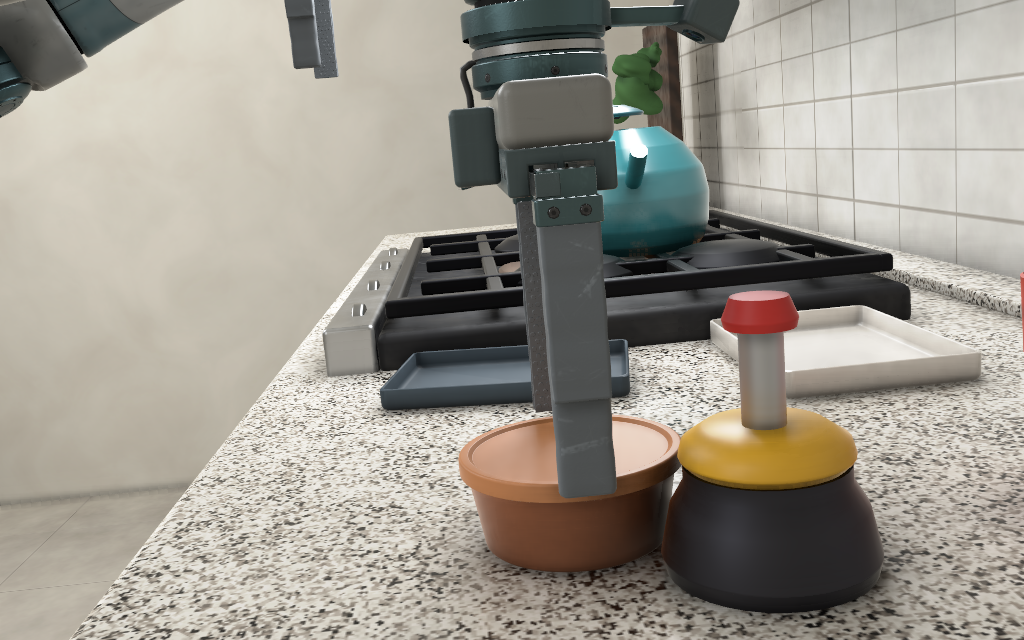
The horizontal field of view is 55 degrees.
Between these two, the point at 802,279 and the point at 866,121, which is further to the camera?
the point at 866,121

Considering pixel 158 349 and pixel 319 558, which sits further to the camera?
pixel 158 349

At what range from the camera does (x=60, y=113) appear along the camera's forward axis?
3.243 meters

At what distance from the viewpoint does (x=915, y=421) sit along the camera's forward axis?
0.643 m

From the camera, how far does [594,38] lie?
442mm

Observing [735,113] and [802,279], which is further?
[735,113]

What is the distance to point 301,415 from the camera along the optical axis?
0.796 metres

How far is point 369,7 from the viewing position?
3.240 meters

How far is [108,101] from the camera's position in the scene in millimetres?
3245

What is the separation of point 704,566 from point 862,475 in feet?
0.584

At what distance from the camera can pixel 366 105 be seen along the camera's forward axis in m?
3.294

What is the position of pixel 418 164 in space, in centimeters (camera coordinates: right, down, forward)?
(-31.9, -53.1, 333.8)

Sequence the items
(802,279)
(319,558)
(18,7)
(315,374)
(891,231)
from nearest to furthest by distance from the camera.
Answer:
(319,558) → (315,374) → (802,279) → (18,7) → (891,231)

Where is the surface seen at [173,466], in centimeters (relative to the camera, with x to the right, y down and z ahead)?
(-120.2, 52.0, 347.3)

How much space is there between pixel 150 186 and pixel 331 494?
2969 millimetres

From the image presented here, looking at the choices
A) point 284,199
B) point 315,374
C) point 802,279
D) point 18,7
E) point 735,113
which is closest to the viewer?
point 315,374

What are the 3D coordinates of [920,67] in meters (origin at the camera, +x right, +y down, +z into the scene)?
(0.502, -0.310, 1.202)

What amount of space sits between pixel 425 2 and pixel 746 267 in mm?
2556

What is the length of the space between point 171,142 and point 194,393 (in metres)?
0.867

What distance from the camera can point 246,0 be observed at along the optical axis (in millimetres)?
3214

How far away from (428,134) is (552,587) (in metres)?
2.983

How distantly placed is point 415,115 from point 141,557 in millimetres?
2900

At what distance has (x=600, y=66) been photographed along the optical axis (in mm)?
445
